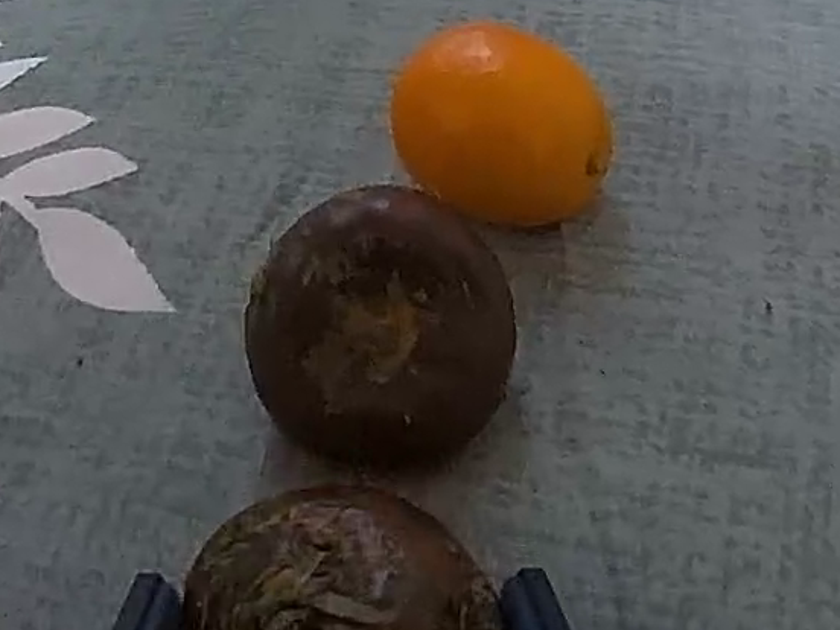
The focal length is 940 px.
- Width across the dark brown fruit located at (378, 311), please. (in centimetres)
= 4.0
- Camera-to-dark brown fruit located at (378, 311) range (centimetres)?
= 13.6
